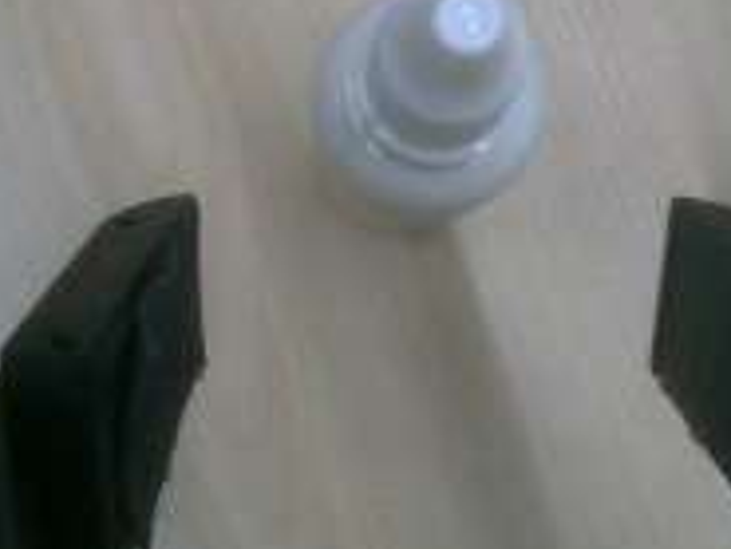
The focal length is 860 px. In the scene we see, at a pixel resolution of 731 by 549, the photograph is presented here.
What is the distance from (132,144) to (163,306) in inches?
2.97

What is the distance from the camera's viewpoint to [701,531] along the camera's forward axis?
6.29 inches

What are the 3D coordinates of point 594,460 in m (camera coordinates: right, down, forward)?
(0.041, 0.033, 0.159)

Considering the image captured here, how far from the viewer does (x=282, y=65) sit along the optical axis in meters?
0.155

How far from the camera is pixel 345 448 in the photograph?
0.156 metres

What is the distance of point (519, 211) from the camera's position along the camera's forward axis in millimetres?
157

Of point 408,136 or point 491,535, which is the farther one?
point 491,535

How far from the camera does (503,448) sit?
0.158m

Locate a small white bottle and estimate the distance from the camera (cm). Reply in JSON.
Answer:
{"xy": [432, 112], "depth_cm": 8.6}

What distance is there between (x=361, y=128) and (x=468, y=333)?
0.212 feet

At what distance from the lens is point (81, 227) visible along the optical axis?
15.4cm

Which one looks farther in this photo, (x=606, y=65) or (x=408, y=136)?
(x=606, y=65)

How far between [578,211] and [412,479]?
0.057 metres

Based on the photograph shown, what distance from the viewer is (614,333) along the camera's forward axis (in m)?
0.158

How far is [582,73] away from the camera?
0.158 metres

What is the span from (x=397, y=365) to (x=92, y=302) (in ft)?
0.284

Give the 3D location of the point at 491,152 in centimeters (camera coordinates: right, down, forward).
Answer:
(1.5, -1.5, 10.4)

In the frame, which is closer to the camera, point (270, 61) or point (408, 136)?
point (408, 136)
